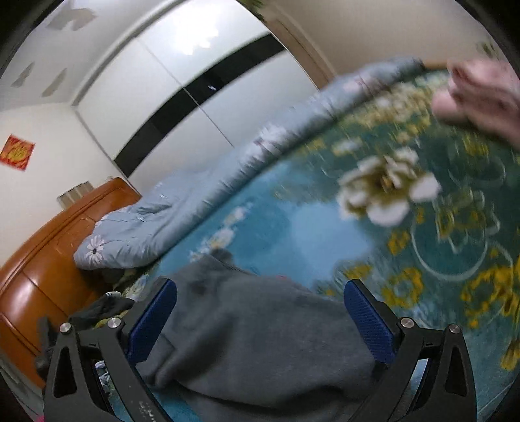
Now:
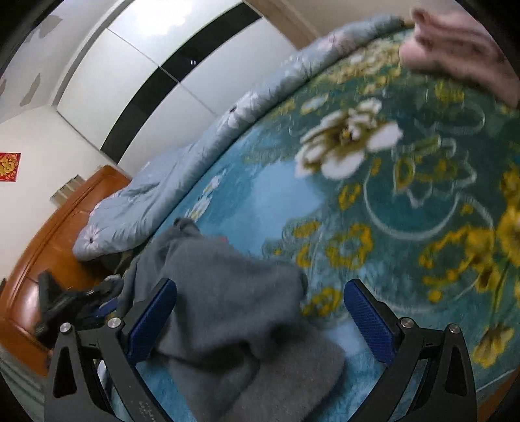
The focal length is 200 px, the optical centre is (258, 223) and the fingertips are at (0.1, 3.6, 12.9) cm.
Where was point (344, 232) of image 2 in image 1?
[397, 275]
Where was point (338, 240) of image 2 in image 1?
[392, 282]
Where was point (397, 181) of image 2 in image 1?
[440, 230]
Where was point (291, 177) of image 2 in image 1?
[334, 218]
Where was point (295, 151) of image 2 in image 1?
[334, 193]
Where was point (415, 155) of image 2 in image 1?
[453, 206]
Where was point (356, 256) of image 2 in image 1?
[409, 297]
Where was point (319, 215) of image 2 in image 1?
[370, 258]
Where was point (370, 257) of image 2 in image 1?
[422, 297]
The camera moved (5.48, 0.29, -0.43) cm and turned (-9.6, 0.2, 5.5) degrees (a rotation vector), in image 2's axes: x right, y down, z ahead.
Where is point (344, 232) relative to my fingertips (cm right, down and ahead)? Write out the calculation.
Match in image 1: (397, 275)
Lens distortion: too large to triangulate
Depth ≈ 14.8 cm
Right of the camera ≈ 6.7 cm
Down from the camera ≈ 0.7 cm
Offset = (right, down, depth) − fingertips = (6.7, 0.7, 14.8) − (0.1, 3.6, 12.9) = (6.6, -2.9, 1.9) cm
Between the fingers? no
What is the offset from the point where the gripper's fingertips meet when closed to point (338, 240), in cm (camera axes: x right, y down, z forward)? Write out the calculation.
Match in image 1: (392, 282)
Lens distortion: too large to triangulate
Depth ≈ 14.8 cm
Right of the camera ≈ 6.3 cm
Down from the camera ≈ 1.3 cm
Offset = (right, down, depth) − fingertips = (6.3, 1.3, 14.8) − (0.1, 3.6, 12.9) = (6.2, -2.3, 1.9) cm
Between the fingers? no
